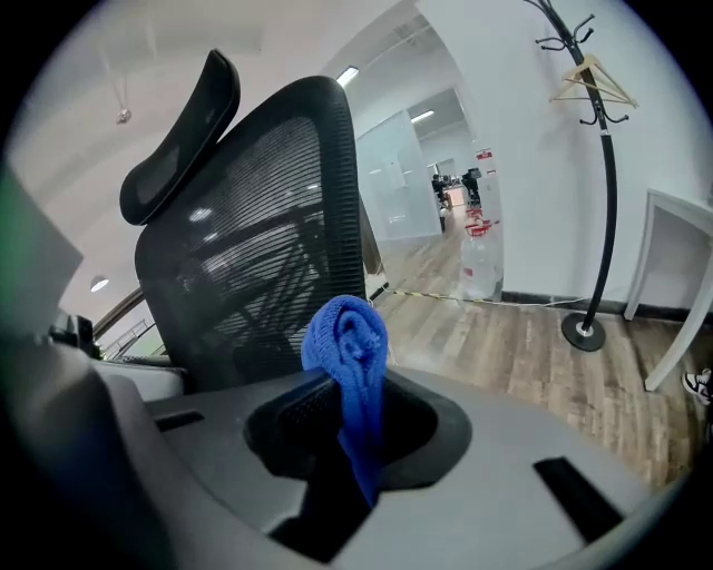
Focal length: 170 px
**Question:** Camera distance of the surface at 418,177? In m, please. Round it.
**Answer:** The depth is 2.71 m.

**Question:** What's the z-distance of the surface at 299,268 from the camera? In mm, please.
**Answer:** Maybe 170 mm.

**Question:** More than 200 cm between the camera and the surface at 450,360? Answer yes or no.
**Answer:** no

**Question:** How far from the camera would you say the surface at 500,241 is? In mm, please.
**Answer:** I'd estimate 1001 mm.

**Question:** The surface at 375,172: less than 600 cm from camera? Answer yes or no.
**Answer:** yes

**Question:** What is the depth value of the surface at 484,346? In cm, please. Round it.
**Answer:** Looks like 80 cm.

